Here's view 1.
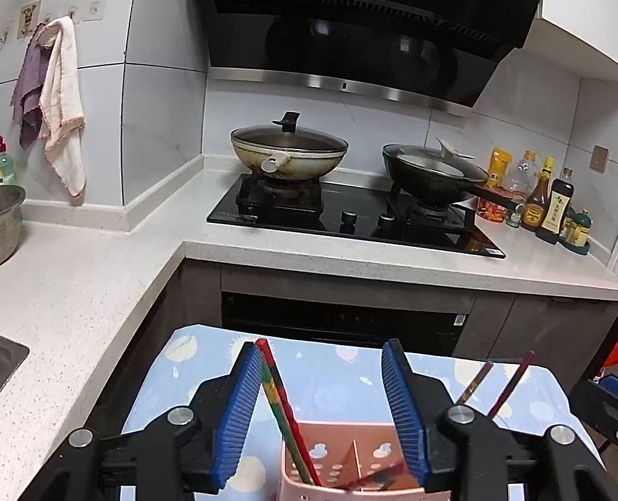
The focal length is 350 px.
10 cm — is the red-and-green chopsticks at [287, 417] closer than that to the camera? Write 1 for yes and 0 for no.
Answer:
0
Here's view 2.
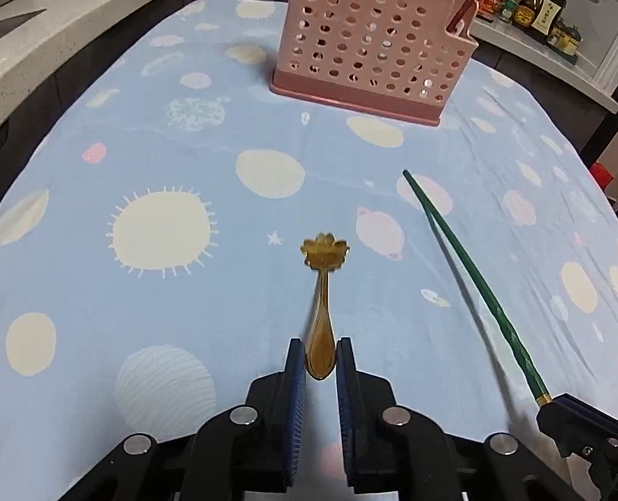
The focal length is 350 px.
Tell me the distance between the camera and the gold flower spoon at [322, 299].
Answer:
approx. 18.8 cm
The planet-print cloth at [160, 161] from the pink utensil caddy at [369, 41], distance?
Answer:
approx. 20.5 cm
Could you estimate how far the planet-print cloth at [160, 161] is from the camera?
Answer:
approx. 22.5 cm
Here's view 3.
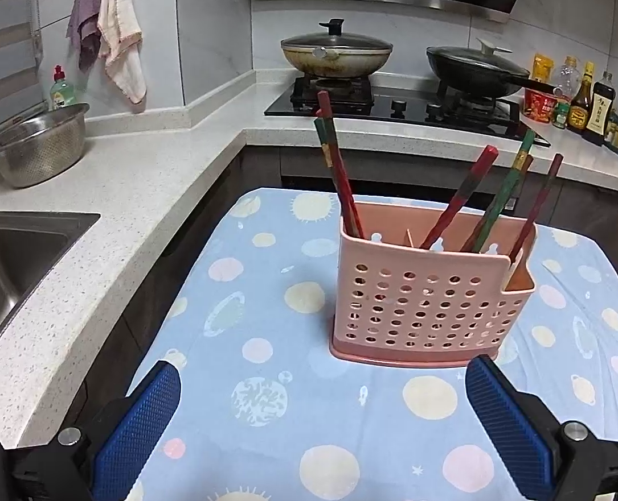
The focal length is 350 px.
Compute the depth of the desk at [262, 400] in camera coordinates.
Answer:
approx. 29.6 cm
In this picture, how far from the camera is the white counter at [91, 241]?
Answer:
approx. 39.6 cm
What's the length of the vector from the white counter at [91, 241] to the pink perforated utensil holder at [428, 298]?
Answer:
approx. 40.4 cm
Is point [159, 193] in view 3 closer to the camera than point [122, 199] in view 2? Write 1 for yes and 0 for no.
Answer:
0
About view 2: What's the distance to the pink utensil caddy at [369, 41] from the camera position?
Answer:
approx. 26.9 cm
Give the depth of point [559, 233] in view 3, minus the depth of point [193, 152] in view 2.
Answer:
26.7 cm
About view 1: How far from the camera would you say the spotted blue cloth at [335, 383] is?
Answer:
approx. 46.6 cm
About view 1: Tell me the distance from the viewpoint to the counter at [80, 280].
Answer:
approx. 50.6 cm
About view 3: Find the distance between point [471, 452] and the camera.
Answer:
approx. 24.8 cm
